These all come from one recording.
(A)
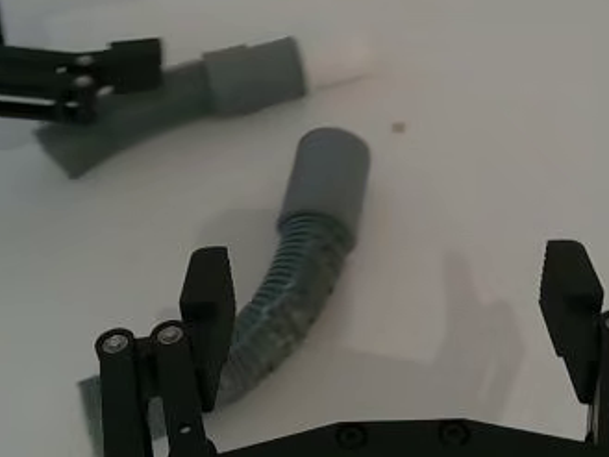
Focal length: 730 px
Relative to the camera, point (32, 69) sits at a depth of 22.8 centimeters.
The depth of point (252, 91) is 28.7 centimeters.
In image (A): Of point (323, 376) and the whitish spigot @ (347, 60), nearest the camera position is point (323, 376).
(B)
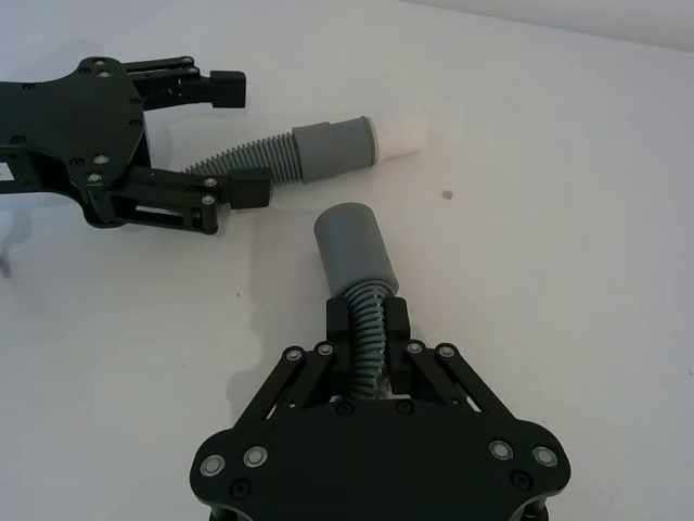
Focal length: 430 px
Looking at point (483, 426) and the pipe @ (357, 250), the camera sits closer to point (483, 426).
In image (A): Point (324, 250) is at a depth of 23.1 centimeters.
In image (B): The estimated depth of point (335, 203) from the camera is 19.7 centimeters.
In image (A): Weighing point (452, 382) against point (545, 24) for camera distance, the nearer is point (452, 382).
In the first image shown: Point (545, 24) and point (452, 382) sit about 16.3 centimeters from each other.
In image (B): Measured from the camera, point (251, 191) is 17.1 centimeters away.
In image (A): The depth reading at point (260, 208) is 26.8 centimeters.
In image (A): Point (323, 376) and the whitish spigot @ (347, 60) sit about 13.3 centimeters from each other.
